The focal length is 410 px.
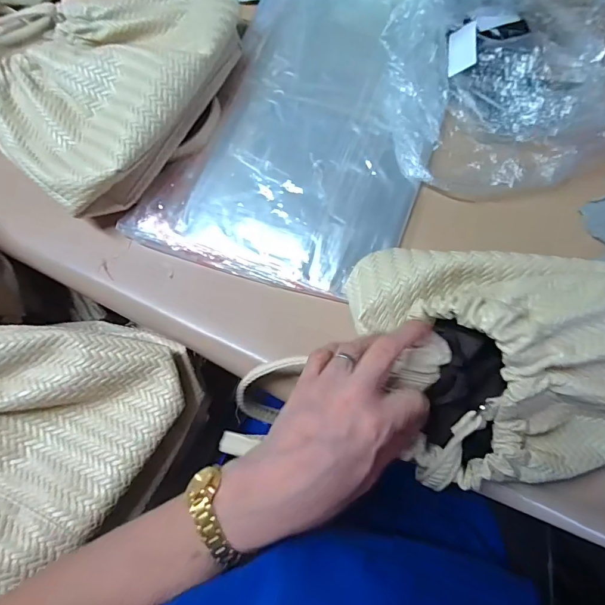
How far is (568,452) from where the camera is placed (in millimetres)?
329

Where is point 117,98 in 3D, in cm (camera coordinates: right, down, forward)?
(-19.4, -21.6, 43.2)

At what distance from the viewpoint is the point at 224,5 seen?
0.455 m

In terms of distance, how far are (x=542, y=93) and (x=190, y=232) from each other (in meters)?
0.389

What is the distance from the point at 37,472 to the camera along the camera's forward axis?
0.385 meters

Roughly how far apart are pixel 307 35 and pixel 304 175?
0.692 ft

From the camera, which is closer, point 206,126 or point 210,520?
point 210,520

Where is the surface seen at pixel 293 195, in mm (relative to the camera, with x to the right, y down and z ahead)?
(-9, -116, 437)

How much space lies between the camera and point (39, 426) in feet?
1.342

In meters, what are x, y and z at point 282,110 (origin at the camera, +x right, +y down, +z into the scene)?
(-0.024, -0.232, 0.484)

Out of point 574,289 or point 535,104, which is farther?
point 535,104

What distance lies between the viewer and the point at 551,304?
29.0 cm

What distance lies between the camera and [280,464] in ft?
0.844

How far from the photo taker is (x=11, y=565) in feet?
1.103

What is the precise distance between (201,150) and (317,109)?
14.7cm

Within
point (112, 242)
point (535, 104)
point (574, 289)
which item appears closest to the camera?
point (574, 289)

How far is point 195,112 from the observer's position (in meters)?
0.470

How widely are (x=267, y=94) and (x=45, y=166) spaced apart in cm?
25.5

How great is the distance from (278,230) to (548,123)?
0.978ft

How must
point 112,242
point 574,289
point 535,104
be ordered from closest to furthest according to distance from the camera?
point 574,289, point 535,104, point 112,242

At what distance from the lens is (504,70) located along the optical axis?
397 mm

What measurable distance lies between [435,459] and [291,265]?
0.721ft

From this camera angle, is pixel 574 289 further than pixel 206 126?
No
